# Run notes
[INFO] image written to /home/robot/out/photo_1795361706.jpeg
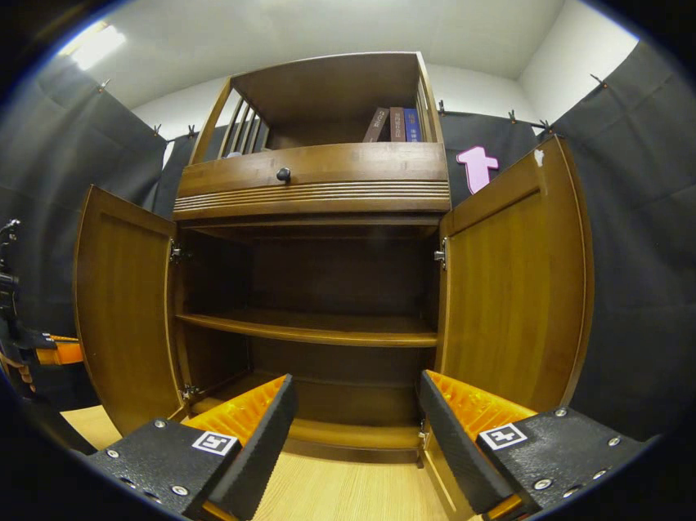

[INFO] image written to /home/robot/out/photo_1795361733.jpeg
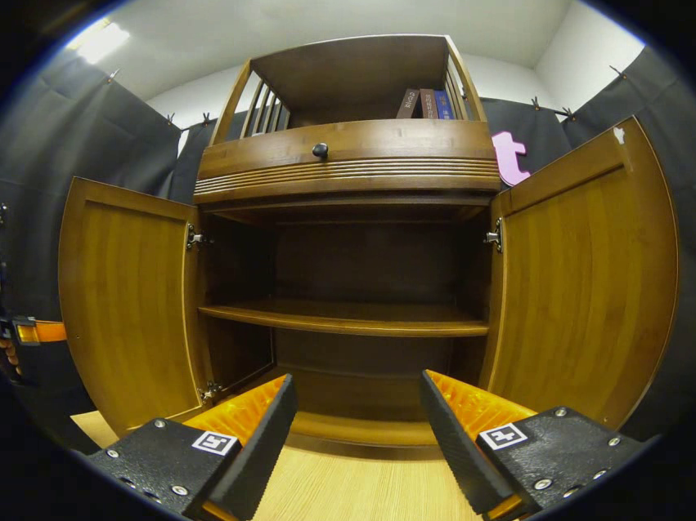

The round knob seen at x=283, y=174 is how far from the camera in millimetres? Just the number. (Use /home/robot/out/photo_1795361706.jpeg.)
454
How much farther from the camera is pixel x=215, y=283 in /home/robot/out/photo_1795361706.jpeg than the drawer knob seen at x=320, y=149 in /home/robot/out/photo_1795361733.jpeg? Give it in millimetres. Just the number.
284
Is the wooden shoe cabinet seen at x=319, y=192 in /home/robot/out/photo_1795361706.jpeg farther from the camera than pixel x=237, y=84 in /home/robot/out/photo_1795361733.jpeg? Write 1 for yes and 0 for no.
0
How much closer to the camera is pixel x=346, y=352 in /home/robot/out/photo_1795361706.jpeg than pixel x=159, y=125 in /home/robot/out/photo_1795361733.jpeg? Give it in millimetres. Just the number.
172
